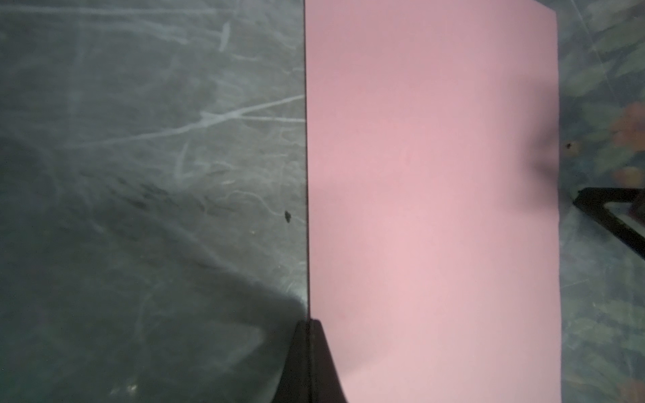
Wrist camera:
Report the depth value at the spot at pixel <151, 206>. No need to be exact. 8 centimetres
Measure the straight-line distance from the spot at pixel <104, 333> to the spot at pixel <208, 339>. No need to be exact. 3 centimetres
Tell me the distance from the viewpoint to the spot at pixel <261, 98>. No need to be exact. 9 centimetres
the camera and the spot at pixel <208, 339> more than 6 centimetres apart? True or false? true
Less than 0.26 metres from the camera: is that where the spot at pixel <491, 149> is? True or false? true
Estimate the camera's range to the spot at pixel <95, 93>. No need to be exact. 7 centimetres
